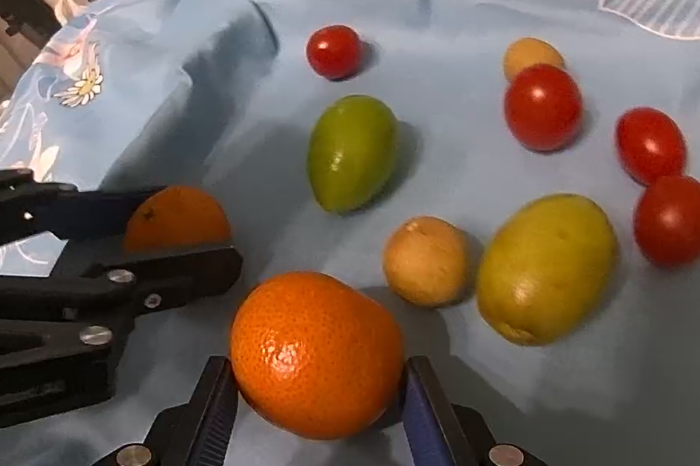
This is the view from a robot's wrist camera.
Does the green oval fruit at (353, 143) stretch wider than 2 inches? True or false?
False.

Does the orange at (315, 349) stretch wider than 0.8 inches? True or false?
True.

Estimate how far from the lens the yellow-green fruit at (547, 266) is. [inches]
4.2 inches.

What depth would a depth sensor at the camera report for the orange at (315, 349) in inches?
4.1 inches.

